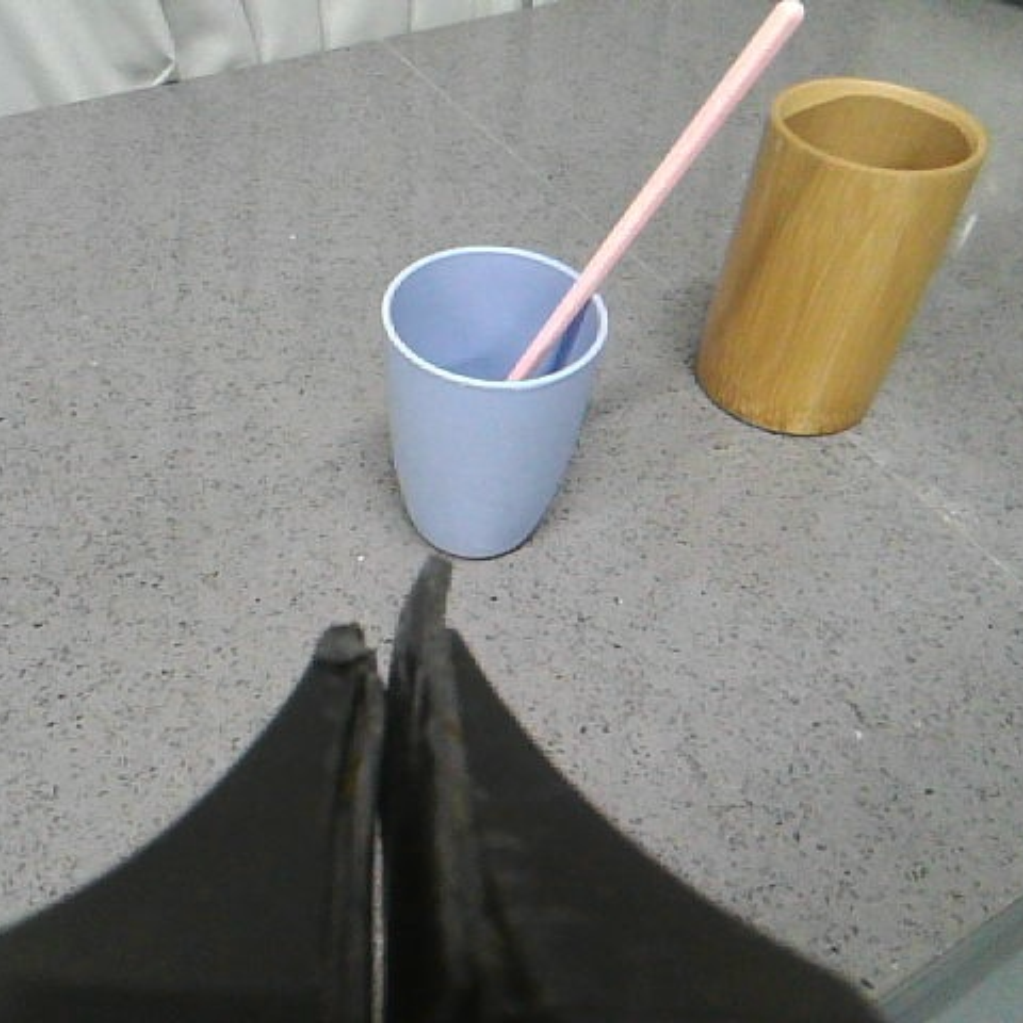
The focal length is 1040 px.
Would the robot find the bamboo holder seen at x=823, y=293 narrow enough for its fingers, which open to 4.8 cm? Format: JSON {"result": false}
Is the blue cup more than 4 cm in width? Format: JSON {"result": true}
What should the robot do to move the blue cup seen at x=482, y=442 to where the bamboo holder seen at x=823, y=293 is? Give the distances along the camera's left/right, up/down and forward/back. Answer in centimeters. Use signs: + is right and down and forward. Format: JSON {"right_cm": 14.2, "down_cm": -6.1, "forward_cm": 6.7}
